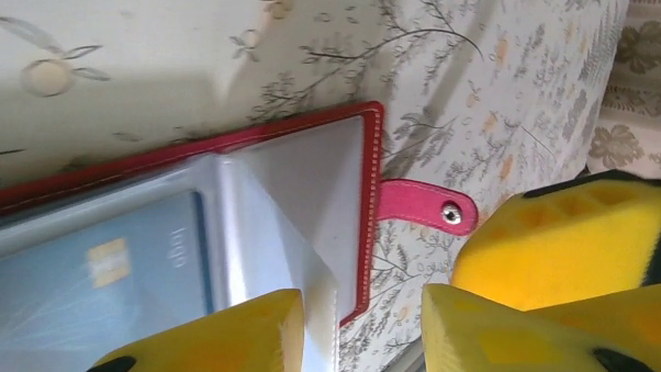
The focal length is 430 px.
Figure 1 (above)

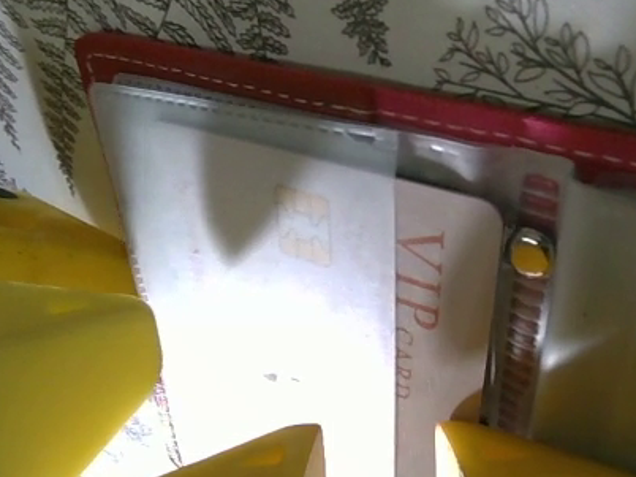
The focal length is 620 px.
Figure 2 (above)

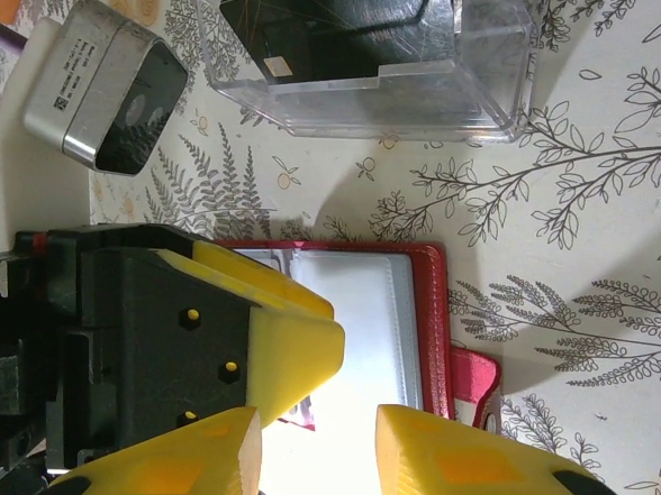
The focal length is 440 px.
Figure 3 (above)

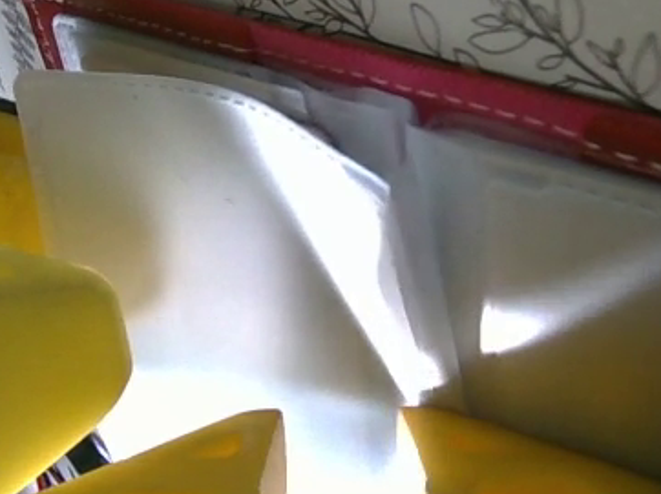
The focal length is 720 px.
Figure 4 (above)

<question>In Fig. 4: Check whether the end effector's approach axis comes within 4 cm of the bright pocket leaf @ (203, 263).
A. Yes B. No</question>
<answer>A.</answer>
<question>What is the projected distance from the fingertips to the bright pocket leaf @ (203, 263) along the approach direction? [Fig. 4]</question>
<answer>1.9 cm</answer>
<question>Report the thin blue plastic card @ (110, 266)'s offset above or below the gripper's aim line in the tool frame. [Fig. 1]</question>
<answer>Up 0.5 cm</answer>
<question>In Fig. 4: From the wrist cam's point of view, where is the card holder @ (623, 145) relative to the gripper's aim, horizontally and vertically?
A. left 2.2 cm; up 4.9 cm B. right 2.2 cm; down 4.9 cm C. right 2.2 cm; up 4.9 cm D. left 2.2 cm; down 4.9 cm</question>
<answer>C.</answer>
